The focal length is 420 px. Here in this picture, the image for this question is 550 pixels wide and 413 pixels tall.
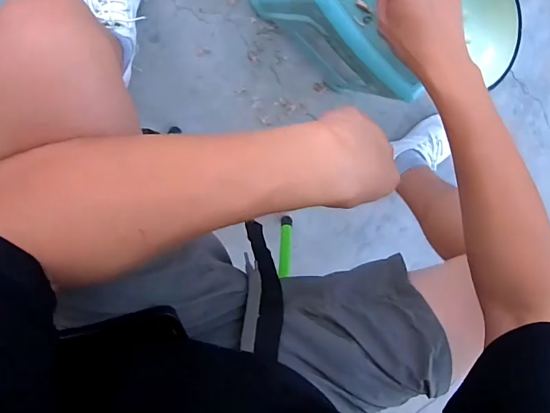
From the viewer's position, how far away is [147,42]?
701 mm

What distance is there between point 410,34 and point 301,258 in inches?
29.08

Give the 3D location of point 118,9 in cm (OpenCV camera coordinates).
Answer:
(-25.9, -31.1, 59.6)

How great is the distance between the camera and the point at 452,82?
0.33 meters

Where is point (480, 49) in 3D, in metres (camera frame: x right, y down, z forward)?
(0.281, -0.206, 0.494)

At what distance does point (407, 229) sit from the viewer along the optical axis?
1.05 metres

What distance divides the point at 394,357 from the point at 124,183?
383mm

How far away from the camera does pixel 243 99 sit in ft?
2.61

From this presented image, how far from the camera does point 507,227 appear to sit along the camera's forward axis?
1.031ft

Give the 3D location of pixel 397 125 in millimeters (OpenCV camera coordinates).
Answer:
(279, -179, 918)

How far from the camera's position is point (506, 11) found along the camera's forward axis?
1.531 feet

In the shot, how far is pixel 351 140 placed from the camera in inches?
11.39

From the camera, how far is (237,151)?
0.25 metres

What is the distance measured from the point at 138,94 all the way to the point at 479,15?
593 mm

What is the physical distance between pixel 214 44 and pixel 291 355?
0.56m

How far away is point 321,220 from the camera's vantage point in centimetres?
99.2
